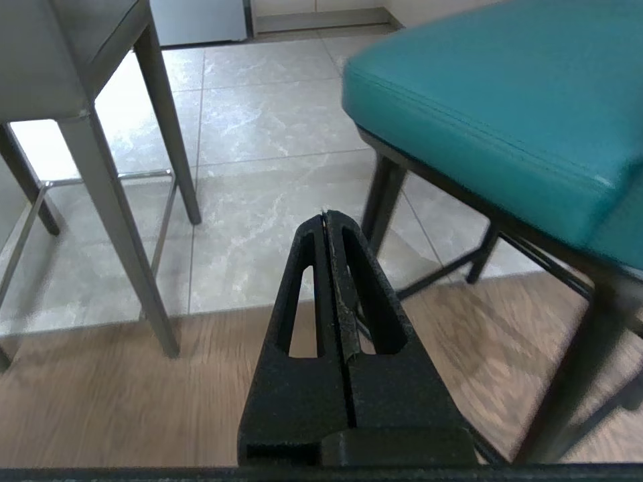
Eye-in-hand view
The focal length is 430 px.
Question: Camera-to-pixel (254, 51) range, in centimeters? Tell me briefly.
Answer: 208.7 cm from the camera.

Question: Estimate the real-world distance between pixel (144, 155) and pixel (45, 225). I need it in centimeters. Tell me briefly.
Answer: Roughly 42.6 cm.

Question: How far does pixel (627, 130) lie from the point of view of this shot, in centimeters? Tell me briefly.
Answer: Estimated at 29.0 cm.

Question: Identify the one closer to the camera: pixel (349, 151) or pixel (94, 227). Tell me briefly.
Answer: I'd say pixel (94, 227).

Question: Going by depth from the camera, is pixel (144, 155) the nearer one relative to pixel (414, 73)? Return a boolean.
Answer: false

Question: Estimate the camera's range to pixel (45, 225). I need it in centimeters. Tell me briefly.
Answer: Depth: 107.8 cm.

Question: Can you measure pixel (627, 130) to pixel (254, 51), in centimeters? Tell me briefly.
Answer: Best guess: 205.7 cm.

